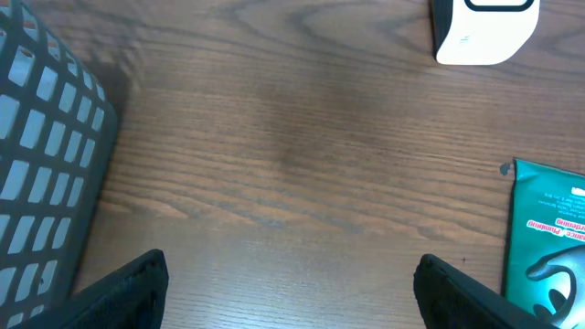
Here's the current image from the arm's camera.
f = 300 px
Question: depth of the green packet seen at (545,270)
Roughly is fine. Spell it out.
Answer: Eleven inches.

Question: what's the side-to-side gap from the fingers to the green packet seen at (545,270)
Roughly is fine. Spell it out.
Answer: Right ten inches.

Question: in gripper frame, up/down to the green packet seen at (545,270)? Roughly is fine. Spell it out.
Answer: Down six inches.

